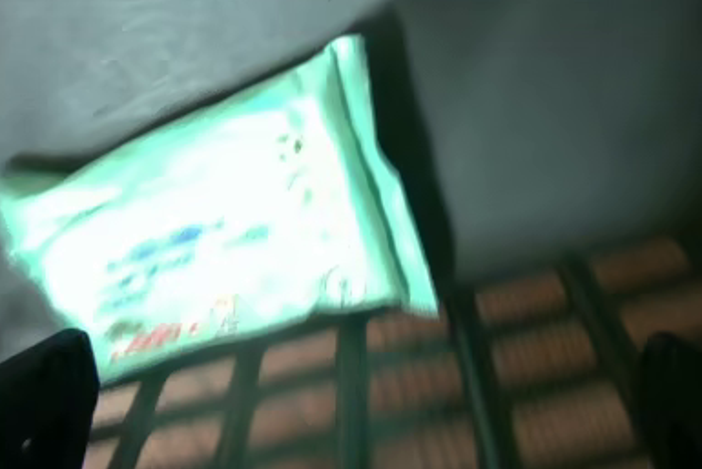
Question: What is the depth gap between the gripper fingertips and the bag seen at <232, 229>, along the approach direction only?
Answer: Approx. 7.8 centimetres.

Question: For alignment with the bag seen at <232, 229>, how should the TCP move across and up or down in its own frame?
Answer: Left: 3.7 centimetres, then down: 2.5 centimetres.

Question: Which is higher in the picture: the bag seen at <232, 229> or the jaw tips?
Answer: The bag seen at <232, 229>.

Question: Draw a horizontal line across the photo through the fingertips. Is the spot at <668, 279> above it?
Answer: Yes.

